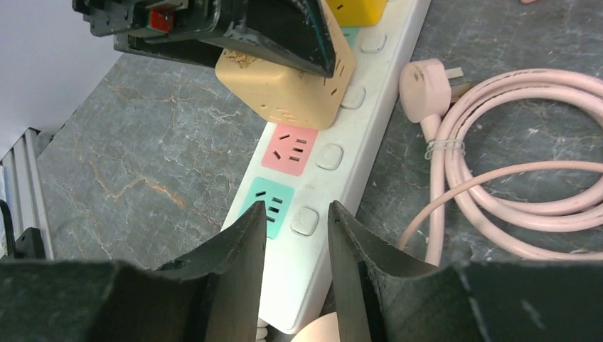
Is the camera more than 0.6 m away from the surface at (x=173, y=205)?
no
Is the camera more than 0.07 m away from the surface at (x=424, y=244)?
yes
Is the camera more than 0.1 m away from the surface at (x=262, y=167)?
yes
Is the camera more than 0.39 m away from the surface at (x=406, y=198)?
no
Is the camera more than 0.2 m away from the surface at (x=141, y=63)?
yes
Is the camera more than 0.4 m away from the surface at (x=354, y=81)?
no
